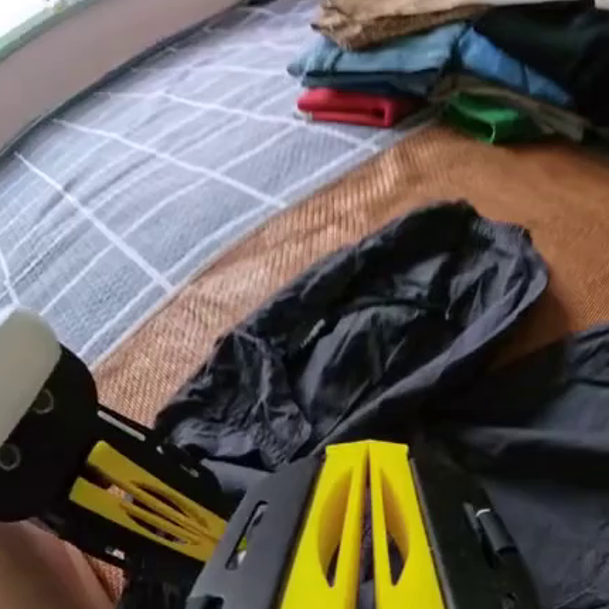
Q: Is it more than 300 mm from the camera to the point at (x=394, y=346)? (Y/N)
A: Y
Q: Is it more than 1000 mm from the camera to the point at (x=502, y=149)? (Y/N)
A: N
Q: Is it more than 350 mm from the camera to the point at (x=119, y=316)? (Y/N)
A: Y
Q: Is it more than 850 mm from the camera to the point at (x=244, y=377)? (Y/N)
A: N
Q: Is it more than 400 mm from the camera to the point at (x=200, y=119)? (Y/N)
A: Y
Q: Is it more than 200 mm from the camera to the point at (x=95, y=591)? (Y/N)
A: Y
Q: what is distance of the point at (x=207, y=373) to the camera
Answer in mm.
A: 405 mm
